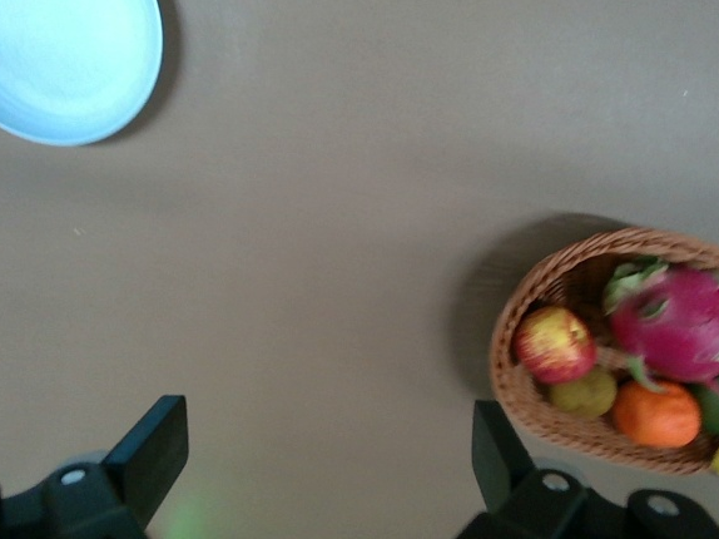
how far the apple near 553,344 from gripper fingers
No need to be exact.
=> 33 cm
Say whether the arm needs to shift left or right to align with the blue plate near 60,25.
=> left
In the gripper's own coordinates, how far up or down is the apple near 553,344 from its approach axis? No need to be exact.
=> 5 cm down
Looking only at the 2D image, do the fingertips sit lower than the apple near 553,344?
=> yes
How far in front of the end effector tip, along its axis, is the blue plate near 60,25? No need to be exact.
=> 27 cm
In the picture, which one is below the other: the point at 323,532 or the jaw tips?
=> the point at 323,532
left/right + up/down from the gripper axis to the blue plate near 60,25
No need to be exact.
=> 25 cm left, then 23 cm up
